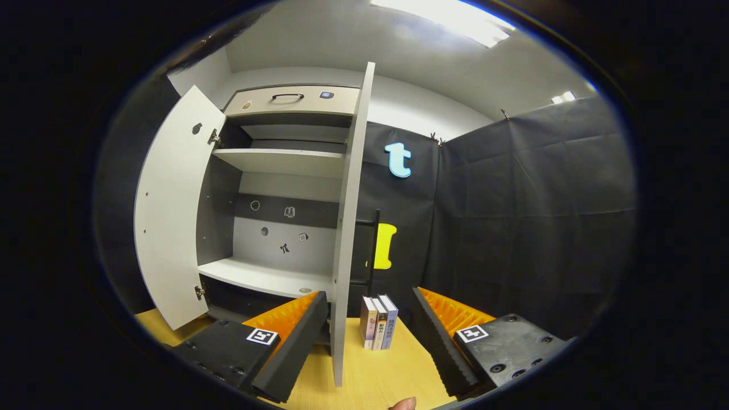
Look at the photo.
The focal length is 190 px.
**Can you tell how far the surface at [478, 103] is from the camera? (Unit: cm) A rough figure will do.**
The depth of the surface at [478, 103] is 266 cm.

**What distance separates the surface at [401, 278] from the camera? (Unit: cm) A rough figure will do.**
In camera coordinates, the surface at [401, 278] has a depth of 112 cm.

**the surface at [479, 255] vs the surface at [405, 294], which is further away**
Comparing how far the surface at [479, 255] and the surface at [405, 294] are from the camera, the farther is the surface at [405, 294].

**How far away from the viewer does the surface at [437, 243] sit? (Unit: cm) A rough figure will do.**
The distance from the camera to the surface at [437, 243] is 109 cm.

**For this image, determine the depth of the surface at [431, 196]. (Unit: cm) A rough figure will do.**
From the lens, the surface at [431, 196] is about 121 cm away.

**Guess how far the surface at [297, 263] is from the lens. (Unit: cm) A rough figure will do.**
The distance between the camera and the surface at [297, 263] comes out to 73 cm.

